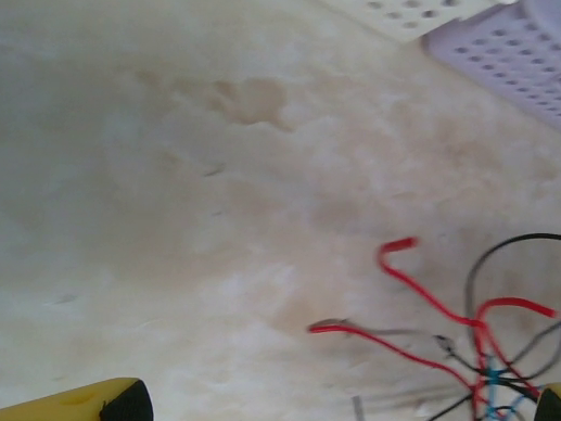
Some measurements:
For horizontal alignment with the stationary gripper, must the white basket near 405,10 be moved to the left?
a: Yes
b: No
a
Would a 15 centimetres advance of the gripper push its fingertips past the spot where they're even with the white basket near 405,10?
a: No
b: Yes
a
